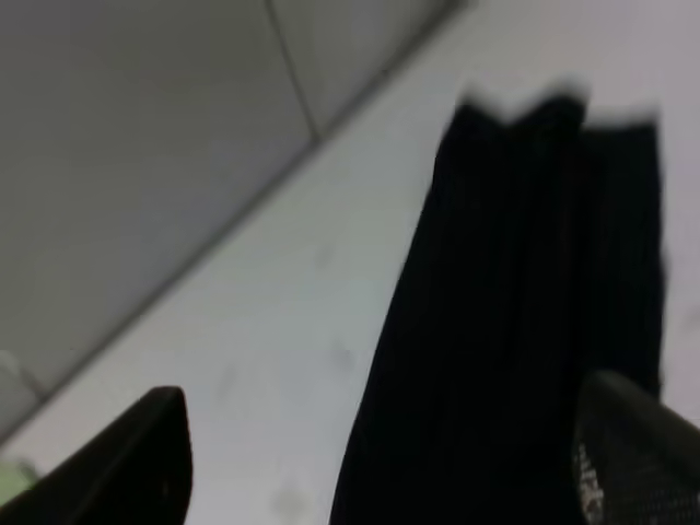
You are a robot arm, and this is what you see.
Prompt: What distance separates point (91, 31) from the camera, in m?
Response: Roughly 0.543m.

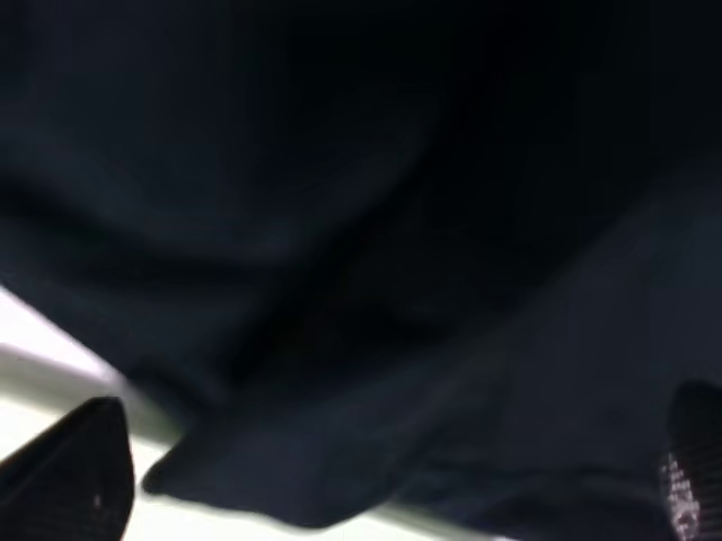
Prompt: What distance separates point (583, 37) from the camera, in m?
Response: Roughly 0.172m.

